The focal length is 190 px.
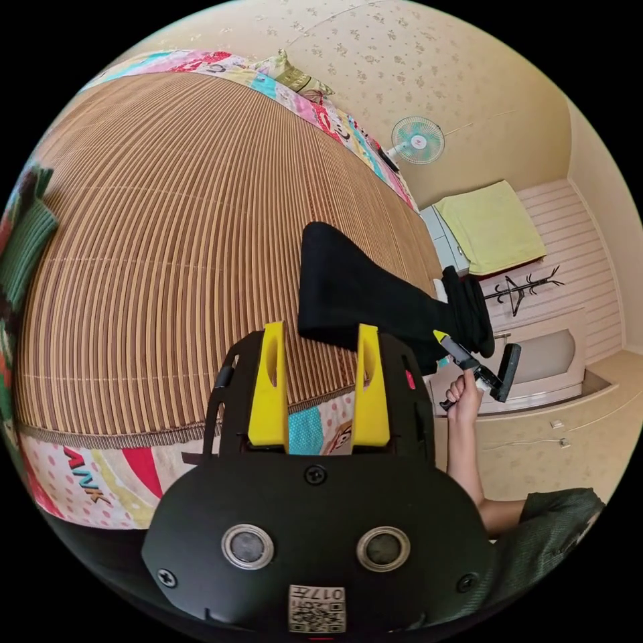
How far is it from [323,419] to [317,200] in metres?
0.360

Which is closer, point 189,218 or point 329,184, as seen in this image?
point 189,218

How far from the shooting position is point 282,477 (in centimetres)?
4.4

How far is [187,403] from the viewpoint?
12.3cm

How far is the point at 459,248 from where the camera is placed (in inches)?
58.74

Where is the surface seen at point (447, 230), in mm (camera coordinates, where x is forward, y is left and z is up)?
(1554, -1279, 1011)

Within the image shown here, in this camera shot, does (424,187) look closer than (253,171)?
No

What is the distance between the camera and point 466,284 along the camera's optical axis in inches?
26.55

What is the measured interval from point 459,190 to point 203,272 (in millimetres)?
2496

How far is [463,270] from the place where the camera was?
151.2cm

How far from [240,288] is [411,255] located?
637mm

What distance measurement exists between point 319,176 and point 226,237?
29.7 centimetres

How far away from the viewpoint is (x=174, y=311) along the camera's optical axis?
0.427 feet

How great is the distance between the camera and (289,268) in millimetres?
226

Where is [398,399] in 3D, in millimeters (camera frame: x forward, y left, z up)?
(74, -32, -31)

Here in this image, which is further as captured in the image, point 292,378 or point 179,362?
point 292,378

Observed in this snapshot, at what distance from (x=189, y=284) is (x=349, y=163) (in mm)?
651

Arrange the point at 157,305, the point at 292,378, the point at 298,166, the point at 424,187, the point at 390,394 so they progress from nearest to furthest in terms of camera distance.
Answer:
1. the point at 390,394
2. the point at 157,305
3. the point at 292,378
4. the point at 298,166
5. the point at 424,187

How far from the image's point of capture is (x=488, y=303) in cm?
161.3

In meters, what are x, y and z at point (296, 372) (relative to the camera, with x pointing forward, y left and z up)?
(0.201, 0.030, -0.048)

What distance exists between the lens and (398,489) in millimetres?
41

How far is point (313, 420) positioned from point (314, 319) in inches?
4.55

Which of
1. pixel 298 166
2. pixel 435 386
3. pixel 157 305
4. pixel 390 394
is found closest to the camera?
pixel 390 394
